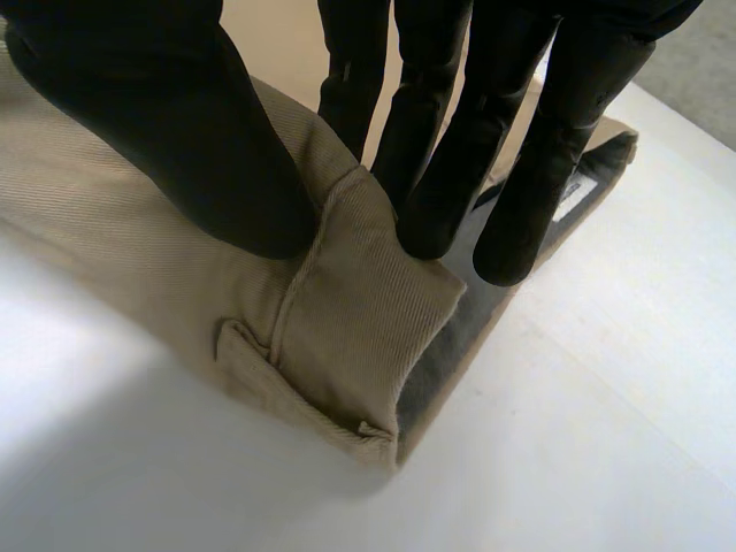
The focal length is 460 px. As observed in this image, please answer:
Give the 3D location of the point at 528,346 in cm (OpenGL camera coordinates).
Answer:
(7.1, -3.2, -19.6)

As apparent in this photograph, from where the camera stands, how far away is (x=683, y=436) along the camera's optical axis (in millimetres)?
201

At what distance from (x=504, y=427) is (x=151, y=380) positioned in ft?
0.399

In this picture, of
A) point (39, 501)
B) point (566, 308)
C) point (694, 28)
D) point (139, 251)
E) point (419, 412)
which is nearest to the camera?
point (39, 501)

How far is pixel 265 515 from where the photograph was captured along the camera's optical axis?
4.82 inches

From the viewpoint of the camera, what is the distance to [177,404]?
0.130m

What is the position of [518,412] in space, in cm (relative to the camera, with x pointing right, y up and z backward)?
(5.9, -5.4, -17.3)

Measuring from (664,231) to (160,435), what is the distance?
1.125 ft

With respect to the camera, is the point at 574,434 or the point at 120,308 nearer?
the point at 120,308

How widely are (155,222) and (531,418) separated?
14.9cm

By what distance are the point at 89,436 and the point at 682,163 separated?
521mm

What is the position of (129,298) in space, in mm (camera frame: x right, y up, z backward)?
(-72, -8, -138)

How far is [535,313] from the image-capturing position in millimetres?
212

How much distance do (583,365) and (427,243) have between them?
5.19 inches

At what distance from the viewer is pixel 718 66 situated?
1.759 feet

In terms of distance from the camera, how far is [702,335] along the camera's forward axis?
0.841 feet

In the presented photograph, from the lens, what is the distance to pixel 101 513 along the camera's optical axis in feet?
0.362

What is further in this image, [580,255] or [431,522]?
[580,255]

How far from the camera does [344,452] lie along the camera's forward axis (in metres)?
0.136

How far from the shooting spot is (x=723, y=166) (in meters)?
0.485

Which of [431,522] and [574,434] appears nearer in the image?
[431,522]

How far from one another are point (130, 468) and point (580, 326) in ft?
0.642

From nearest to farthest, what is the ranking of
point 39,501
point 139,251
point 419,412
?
1. point 39,501
2. point 139,251
3. point 419,412
